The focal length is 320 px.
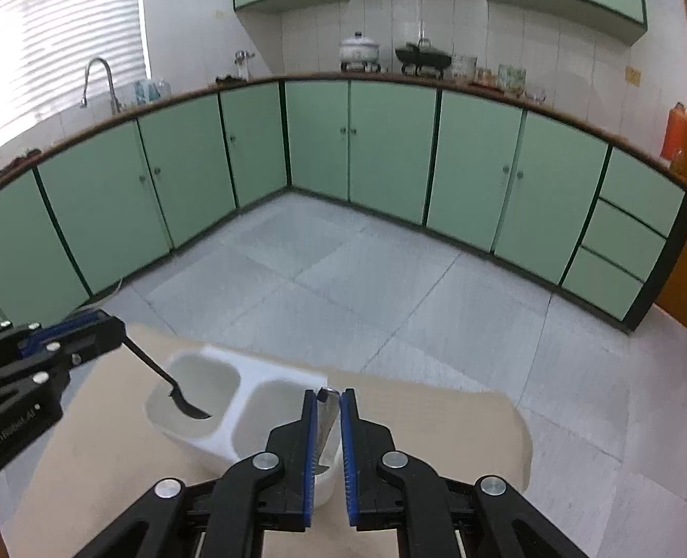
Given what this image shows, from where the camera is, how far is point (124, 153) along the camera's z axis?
3.446 feet

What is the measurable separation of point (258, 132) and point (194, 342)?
5.182 feet

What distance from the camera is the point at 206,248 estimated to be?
153.9 cm

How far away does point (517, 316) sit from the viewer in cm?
116.5

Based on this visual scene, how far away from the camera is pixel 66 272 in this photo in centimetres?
101.2

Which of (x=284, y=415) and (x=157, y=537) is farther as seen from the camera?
(x=284, y=415)

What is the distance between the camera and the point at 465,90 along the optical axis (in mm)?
1079

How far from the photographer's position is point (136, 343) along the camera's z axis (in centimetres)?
38.9

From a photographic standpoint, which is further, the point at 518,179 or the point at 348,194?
the point at 348,194

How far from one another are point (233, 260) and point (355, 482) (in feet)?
4.852

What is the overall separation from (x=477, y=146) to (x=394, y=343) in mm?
890

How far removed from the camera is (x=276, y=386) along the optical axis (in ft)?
0.705

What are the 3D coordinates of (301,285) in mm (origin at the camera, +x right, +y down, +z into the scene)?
(-170, 26, 1295)

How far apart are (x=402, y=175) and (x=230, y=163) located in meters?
0.901

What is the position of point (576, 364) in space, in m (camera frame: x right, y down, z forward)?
(0.908, 0.296, 0.962)

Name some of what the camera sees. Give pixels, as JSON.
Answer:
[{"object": "silver spoon", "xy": [326, 426]}]

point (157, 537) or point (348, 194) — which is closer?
point (157, 537)

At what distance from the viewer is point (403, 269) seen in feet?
4.538
